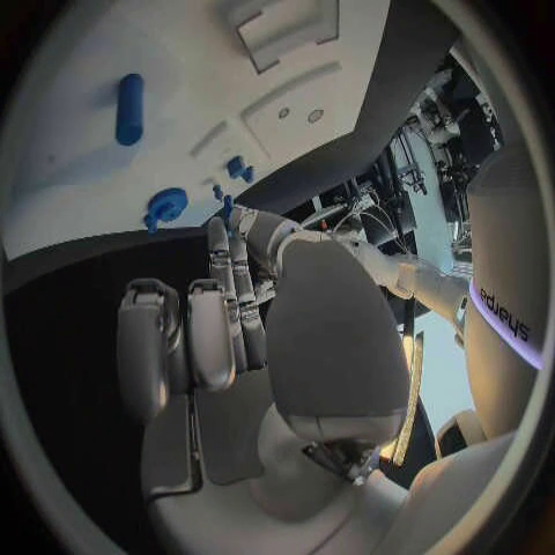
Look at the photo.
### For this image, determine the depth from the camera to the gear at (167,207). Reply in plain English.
Roughly 18.2 centimeters from the viewpoint.

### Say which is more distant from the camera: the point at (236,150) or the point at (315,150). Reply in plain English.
The point at (315,150) is further away.

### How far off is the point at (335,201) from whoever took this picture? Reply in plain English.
Roughly 152.6 centimeters from the viewpoint.

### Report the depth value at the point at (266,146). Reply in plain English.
I'd estimate 19.1 centimeters.

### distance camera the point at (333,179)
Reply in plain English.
Its depth is about 50.8 centimeters.

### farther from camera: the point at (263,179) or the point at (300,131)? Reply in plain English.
The point at (263,179) is farther.

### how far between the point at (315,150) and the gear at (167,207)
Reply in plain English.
Around 27.5 centimeters, point to point.

